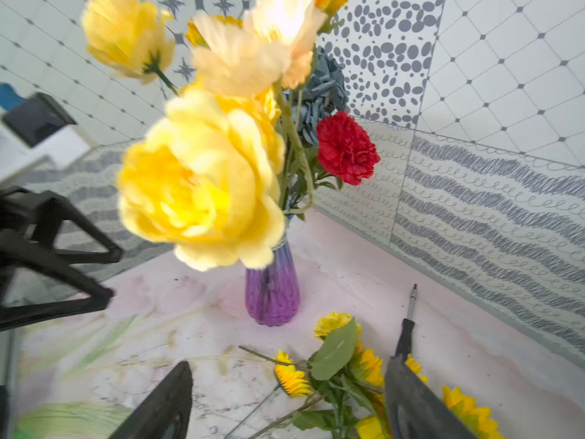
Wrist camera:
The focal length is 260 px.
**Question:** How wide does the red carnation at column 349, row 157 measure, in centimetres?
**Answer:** 7 cm

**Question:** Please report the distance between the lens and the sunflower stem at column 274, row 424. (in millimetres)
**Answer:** 356 mm

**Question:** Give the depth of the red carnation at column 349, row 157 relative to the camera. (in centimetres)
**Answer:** 25 cm

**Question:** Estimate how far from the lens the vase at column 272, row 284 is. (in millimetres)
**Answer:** 425 mm

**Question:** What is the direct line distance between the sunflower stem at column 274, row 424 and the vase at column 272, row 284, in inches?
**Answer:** 7 in

